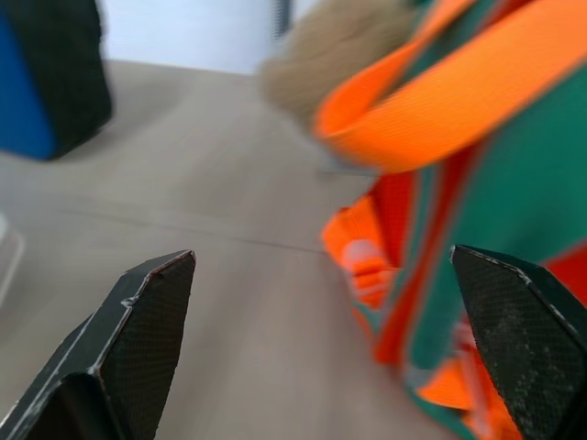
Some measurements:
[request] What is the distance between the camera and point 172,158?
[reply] about 411 millimeters
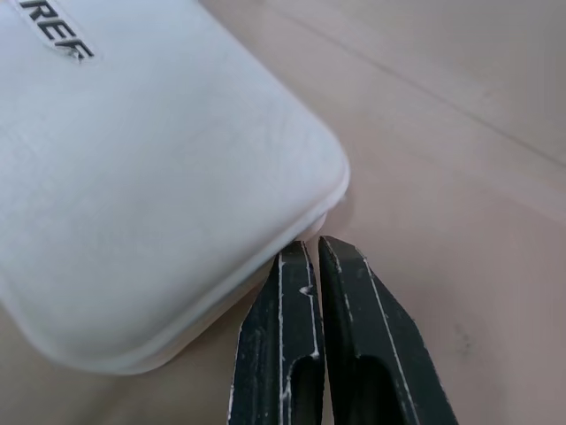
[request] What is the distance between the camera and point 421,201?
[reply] about 122 millimeters
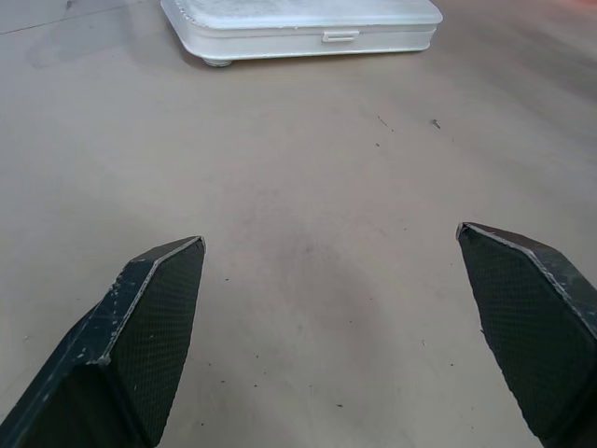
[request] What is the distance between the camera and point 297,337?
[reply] about 137 millimeters
